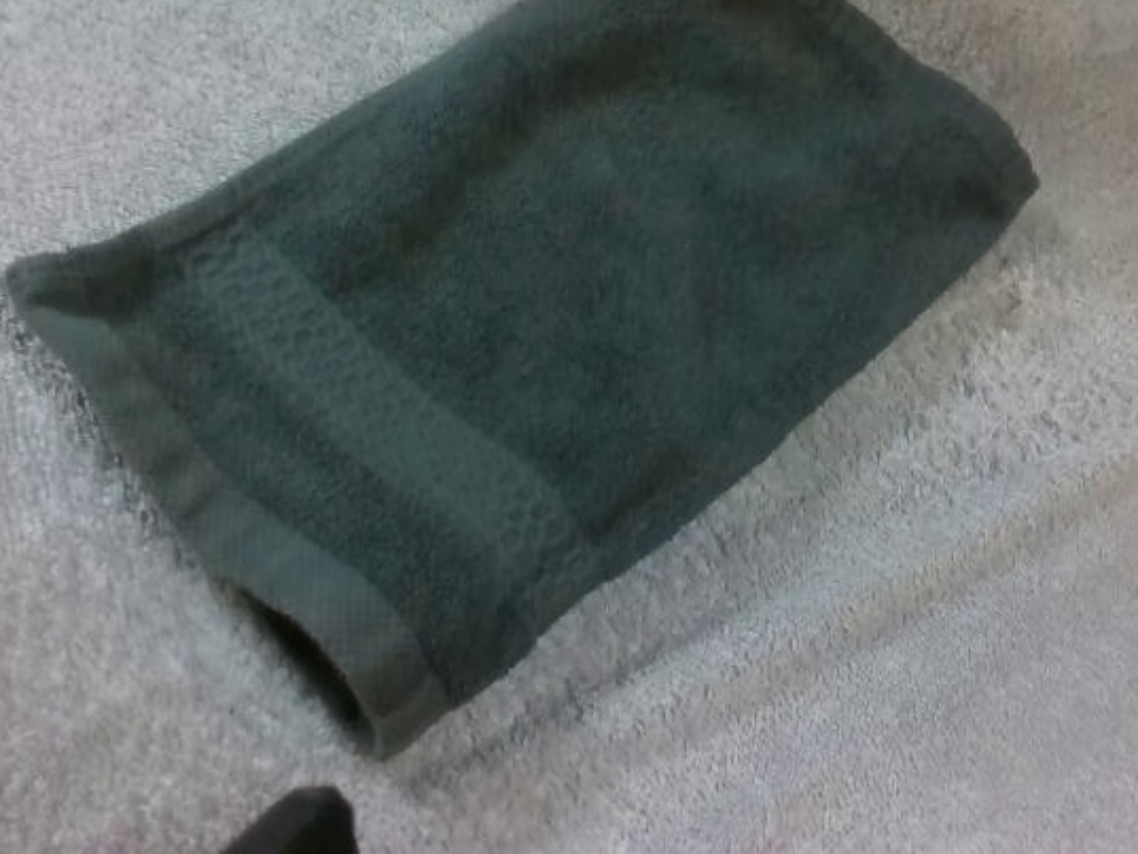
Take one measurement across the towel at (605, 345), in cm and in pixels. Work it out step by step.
Physical size ≈ 14.3 cm
Endpoints: (405, 77), (717, 494)
Size in pixels = √((717 − 405)² + (494 − 77)²) = 521 px
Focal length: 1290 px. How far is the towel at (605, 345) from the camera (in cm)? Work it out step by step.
Depth = focal length × physical size / size in pixels = 1290 × 14.3 / 521 = 35.4 cm
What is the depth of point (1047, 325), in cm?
42.9
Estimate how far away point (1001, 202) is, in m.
0.42
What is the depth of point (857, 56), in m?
0.42
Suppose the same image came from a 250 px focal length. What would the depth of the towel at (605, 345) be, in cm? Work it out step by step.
Depth = focal length × physical size / size in pixels = 250 × 14.3 / 521 = 6.9 cm
